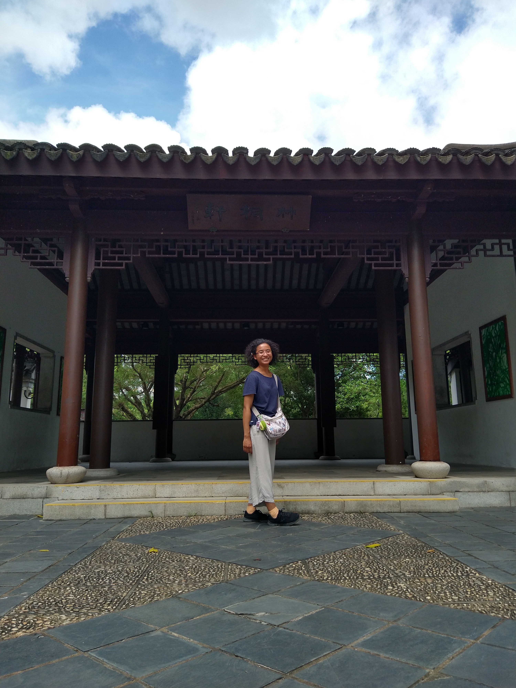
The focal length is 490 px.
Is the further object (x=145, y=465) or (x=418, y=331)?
(x=145, y=465)

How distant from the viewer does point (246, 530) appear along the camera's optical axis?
3744 millimetres

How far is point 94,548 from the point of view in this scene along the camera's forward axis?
128 inches

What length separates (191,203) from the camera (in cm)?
540

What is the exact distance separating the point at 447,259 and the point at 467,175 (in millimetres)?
2556

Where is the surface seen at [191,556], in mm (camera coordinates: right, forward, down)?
(-404, 2992, 1297)

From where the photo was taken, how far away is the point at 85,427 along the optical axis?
38.1 feet

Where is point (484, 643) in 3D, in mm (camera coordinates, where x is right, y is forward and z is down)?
(782, 1694, 1036)

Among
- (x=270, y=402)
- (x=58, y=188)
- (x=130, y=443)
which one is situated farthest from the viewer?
(x=130, y=443)

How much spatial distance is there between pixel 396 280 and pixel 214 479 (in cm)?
544

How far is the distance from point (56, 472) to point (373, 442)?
983 centimetres

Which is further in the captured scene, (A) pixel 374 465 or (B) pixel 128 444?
(B) pixel 128 444

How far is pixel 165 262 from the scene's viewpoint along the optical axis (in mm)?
8711

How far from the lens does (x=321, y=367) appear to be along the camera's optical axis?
35.9ft

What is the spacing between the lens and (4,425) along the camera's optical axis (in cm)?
714

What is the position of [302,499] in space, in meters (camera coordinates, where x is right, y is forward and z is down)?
(0.41, 4.56, 1.44)

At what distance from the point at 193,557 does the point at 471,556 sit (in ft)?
5.43

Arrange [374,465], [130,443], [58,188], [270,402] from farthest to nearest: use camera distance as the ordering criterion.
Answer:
[130,443], [374,465], [58,188], [270,402]

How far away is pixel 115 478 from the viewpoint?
19.6 ft

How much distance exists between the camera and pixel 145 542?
3387 millimetres

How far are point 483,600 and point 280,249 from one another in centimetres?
592

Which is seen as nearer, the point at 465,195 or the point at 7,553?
the point at 7,553

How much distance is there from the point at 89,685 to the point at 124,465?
9402mm
